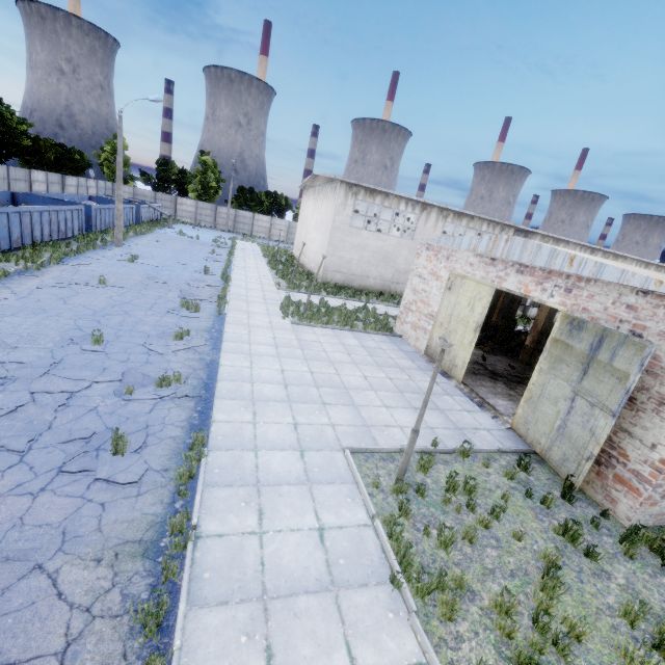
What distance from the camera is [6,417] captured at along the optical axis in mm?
6594

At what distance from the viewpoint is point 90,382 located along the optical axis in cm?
816

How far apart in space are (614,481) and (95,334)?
14906mm

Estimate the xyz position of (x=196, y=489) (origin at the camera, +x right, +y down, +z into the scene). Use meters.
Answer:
(-2.35, 2.73, 5.77)

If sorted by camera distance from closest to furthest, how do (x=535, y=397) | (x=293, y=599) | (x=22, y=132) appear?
(x=293, y=599), (x=535, y=397), (x=22, y=132)

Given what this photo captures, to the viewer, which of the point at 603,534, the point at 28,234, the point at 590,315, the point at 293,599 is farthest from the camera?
the point at 28,234

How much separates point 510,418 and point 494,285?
4.64 meters

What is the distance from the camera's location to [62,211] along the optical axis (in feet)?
71.1

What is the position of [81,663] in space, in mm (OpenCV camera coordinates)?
(-2678, 3532, 3549)

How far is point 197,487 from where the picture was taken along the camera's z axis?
19.0 ft

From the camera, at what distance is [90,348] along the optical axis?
9.67 m

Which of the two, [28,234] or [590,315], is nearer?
[590,315]

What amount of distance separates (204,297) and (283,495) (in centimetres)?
1309

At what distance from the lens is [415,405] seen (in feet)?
35.1

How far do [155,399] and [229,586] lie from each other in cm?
488

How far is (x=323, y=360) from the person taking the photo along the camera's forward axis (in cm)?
1266

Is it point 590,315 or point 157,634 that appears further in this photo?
point 590,315

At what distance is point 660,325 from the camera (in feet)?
23.7

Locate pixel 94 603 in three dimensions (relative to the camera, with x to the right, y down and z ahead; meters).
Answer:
(-2.91, 3.31, 4.06)

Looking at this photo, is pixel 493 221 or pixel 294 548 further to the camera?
pixel 493 221

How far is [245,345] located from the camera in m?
12.4

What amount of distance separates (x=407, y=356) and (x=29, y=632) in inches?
527

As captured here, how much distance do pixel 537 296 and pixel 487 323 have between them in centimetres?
1012
